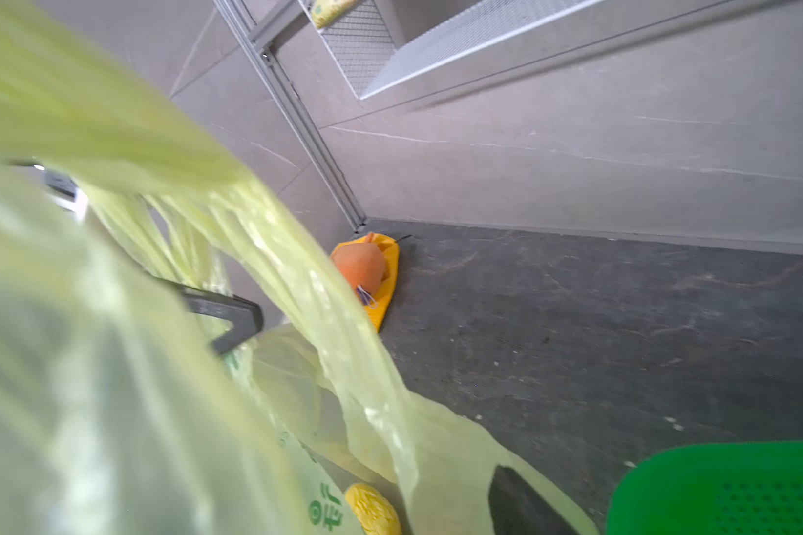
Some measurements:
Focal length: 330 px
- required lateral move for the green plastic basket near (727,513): Right
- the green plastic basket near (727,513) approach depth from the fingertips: 66 mm
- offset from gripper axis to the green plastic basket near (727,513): Right 225 mm; down 119 mm
